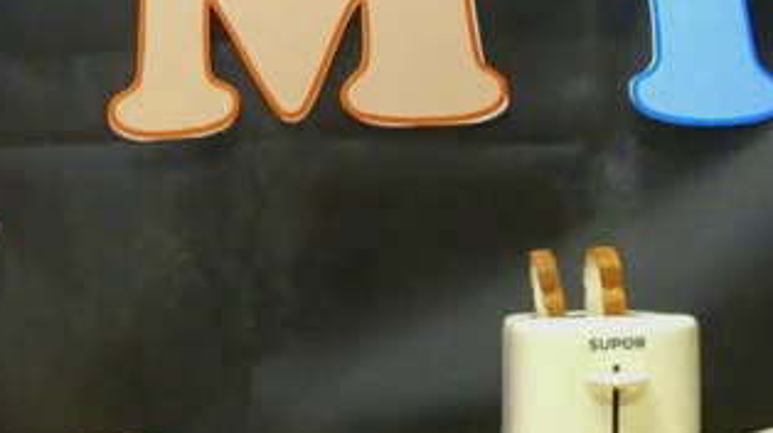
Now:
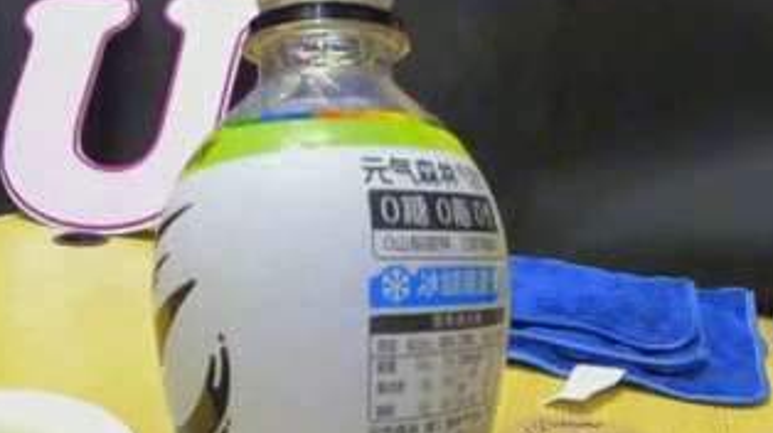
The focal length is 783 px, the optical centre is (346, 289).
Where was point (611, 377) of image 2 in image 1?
out of view
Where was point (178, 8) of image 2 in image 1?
out of view
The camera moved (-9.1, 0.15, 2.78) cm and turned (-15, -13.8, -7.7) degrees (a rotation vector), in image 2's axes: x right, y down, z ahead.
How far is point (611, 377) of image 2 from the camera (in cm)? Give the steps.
Same point in image 1: out of view, so can't triangulate
Depth by eye ≈ 47.2 cm
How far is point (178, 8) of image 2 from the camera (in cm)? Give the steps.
Same point in image 1: out of view, so can't triangulate
Depth by eye ≈ 72.5 cm
